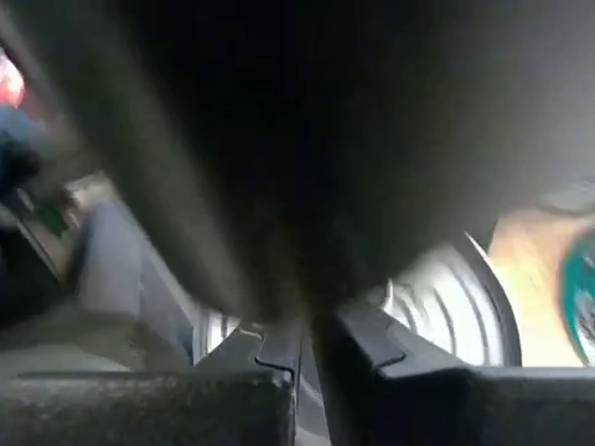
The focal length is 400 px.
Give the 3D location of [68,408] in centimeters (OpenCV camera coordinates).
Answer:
(-2.0, 1.6, 3.3)

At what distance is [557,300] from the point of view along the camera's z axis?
6.58 inches

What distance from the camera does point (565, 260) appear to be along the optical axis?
173mm

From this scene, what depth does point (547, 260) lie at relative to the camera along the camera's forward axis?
0.568 ft

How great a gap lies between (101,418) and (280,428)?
0.017m

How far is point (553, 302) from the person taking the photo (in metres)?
0.167

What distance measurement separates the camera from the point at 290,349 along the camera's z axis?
0.213ft

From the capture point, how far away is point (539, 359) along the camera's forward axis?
0.158 metres

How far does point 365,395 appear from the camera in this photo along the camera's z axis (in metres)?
0.062

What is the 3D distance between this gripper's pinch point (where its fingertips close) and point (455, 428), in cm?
7.2

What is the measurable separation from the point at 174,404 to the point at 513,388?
2.9 cm

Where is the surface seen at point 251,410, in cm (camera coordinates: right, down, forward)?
(-0.4, 1.6, 3.4)

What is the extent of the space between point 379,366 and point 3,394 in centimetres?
4.7

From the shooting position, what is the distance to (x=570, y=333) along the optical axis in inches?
6.39

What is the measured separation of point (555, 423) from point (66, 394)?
1.69 inches

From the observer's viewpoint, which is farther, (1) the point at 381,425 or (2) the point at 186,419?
(1) the point at 381,425

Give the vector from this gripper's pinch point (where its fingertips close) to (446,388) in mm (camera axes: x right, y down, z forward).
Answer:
(11, -3, -70)

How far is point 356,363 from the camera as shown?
0.218 ft

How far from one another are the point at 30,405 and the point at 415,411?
1.53 inches

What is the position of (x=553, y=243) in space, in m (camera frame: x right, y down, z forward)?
(0.109, 0.009, 0.177)

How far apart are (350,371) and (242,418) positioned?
0.038 metres
